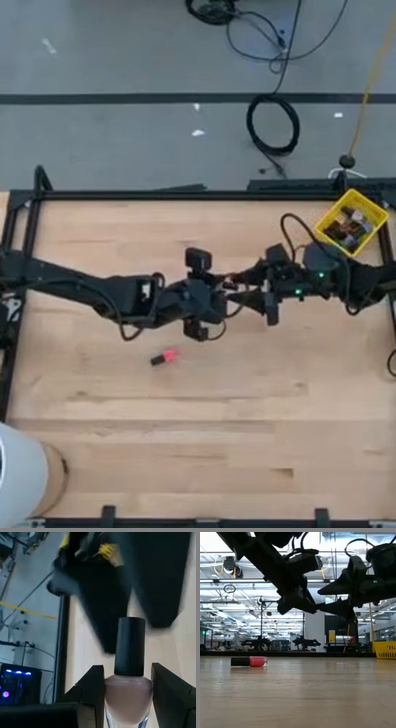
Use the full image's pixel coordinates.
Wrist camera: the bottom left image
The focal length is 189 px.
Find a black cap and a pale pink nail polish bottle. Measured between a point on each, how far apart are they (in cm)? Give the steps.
Black cap: at (130, 647), depth ≈ 9.3 cm
Pale pink nail polish bottle: at (128, 699), depth ≈ 9.0 cm
Gap across the image ≈ 2.5 cm
Depth gap = 9.3 − 9.0 = 0.3 cm
Total distance = √(gap across the image² + depth gap²) = √(2.5² + 0.3²) = 2.5 cm
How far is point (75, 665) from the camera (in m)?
0.384
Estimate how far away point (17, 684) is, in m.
2.192
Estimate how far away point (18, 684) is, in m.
2.208
